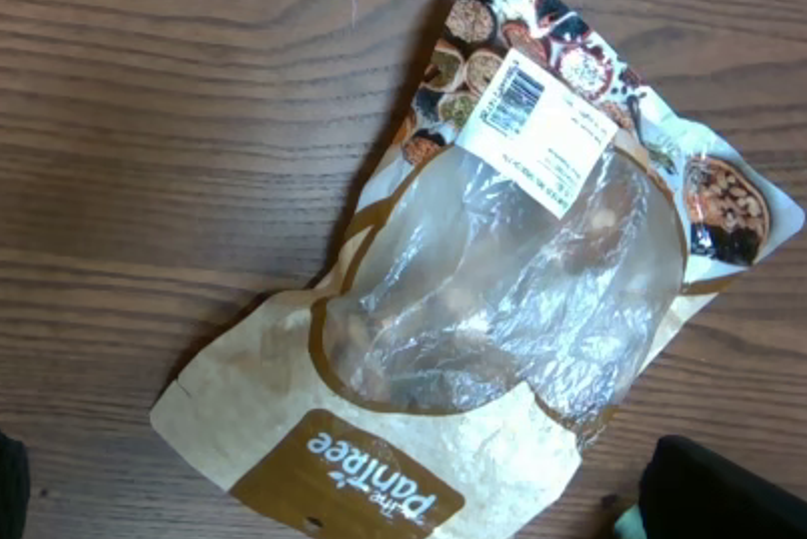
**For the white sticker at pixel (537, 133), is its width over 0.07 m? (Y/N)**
N

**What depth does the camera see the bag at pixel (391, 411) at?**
0.222 m

